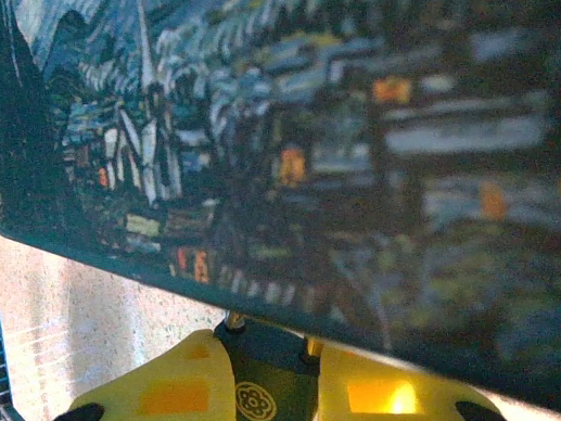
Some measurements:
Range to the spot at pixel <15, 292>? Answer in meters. 0.432m
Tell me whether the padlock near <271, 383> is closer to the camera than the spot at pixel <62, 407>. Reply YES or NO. YES
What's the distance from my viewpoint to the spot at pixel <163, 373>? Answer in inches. 2.9in
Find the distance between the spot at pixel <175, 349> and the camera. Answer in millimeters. 81mm
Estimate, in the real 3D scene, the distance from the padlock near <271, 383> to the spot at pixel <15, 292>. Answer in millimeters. 443mm
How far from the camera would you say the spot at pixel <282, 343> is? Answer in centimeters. 8.7cm
